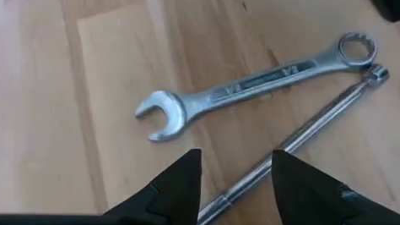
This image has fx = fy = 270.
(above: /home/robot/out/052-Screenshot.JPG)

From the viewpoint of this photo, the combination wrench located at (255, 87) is 14.3 cm away.
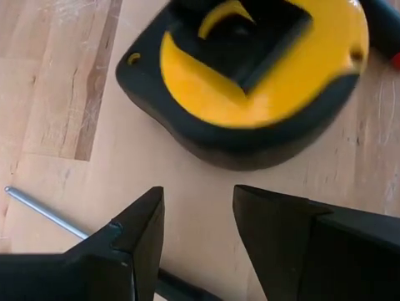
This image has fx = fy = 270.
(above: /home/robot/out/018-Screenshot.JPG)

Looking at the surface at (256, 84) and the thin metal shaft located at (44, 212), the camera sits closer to the surface at (256, 84).
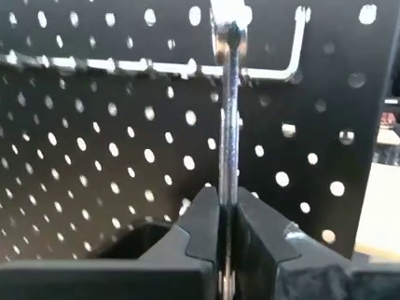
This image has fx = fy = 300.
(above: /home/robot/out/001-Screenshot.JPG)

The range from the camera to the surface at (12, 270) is 3.4 cm.
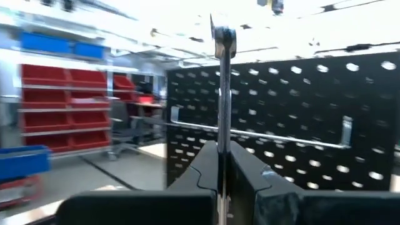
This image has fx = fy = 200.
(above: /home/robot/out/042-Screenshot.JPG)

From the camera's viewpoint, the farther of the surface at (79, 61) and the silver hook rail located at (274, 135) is the surface at (79, 61).
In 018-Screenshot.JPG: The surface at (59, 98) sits 15.2 cm from the camera.
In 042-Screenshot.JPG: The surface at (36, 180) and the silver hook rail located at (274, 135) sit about 272.3 cm from each other.
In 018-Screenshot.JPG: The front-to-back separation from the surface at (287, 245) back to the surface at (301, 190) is 6.6 cm.
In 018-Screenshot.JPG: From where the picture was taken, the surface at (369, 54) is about 14.5 cm away.
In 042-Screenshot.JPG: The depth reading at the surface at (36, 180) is 212.6 cm.
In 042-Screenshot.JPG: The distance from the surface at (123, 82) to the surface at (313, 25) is 322.6 cm.
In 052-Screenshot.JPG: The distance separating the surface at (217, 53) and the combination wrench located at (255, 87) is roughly 3.0 cm.
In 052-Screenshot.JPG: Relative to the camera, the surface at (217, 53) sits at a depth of 15.4 cm.
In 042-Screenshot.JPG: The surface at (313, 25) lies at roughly 302.6 cm from the camera.
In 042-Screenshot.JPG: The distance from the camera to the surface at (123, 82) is 360.2 cm.
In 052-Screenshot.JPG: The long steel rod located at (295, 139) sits 13.3 cm from the camera.
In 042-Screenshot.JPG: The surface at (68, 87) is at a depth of 285.6 cm.
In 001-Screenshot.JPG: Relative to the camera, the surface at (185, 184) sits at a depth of 16.9 cm.
